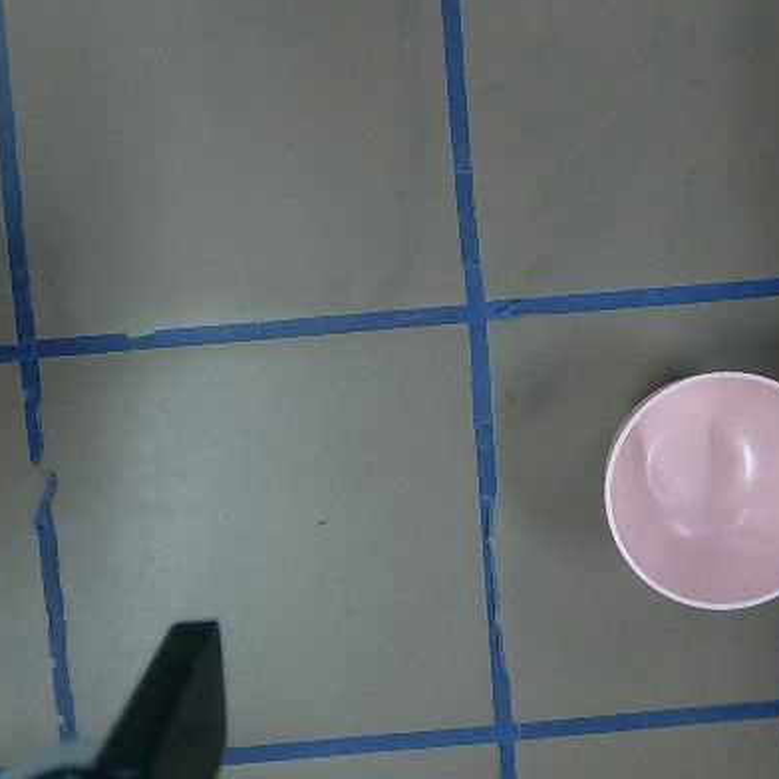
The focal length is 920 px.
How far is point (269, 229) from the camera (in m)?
0.501
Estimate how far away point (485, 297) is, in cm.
50.5
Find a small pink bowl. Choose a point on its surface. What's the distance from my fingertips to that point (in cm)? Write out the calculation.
Where the fingertips would meet: pixel (498, 637), depth ~ 16.0 cm
Small pink bowl: pixel (724, 469), depth ~ 50.9 cm
Forward = object depth - fingertip depth = 50.9 - 16.0 = 34.9 cm
Right of the fingertips ~ 15.1 cm
Down from the fingertips ~ 3.3 cm
Total distance = sqrt(forward**2 + right**2 + down**2) = sqrt(34.9**2 + 15.1**2 + 3.3**2) = 38.2 cm
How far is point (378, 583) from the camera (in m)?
0.511
